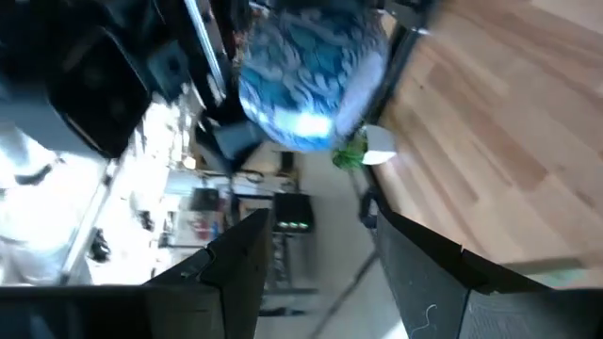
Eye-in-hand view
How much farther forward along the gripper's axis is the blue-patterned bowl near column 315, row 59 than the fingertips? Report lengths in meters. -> approximately 0.01 m
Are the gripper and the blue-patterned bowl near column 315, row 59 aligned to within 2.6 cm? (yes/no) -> no
